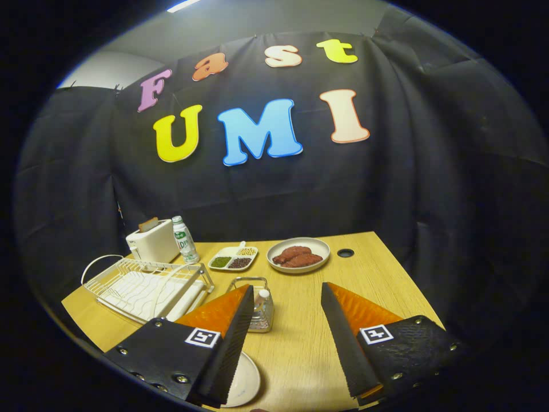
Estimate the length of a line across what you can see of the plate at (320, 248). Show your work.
Real size ~ 20.1 cm
Opposite edges: (266, 255), (329, 255)
Size in the image = 329 - 266 = 63 px
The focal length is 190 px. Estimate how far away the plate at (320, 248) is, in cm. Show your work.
Distance from the camera = focal length * real size / size in the image = 190 * 20.1 / 63 = 60.6 cm
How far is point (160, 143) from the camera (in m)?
0.741
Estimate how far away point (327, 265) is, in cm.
51.8
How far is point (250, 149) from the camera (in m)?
0.739
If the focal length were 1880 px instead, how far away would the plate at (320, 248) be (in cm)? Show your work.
Distance from the camera = focal length * real size / size in the image = 1880 * 20.1 / 63 = 599.8 cm
